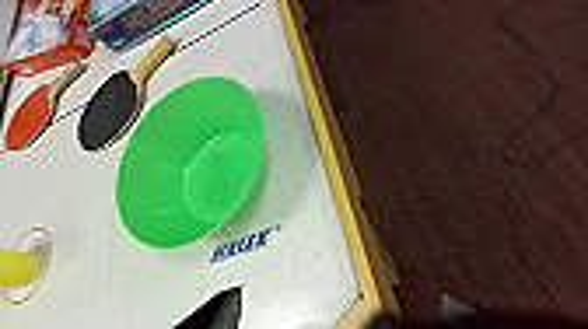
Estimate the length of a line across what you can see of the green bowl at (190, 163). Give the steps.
Actual size ≈ 16.7 cm
Edge pixels: (154, 108), (227, 219)
Size in the image = √((227 − 154)² + (219 − 108)²) = 133 px
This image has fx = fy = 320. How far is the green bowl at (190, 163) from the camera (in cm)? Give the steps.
Depth = focal length × actual size ÷ size in the image = 320 × 16.7 ÷ 133 = 40.2 cm
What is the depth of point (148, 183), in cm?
40.2
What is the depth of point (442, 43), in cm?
118.8
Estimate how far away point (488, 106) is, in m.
1.035
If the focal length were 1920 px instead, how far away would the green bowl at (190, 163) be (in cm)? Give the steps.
Depth = focal length × actual size ÷ size in the image = 1920 × 16.7 ÷ 133 = 241.1 cm
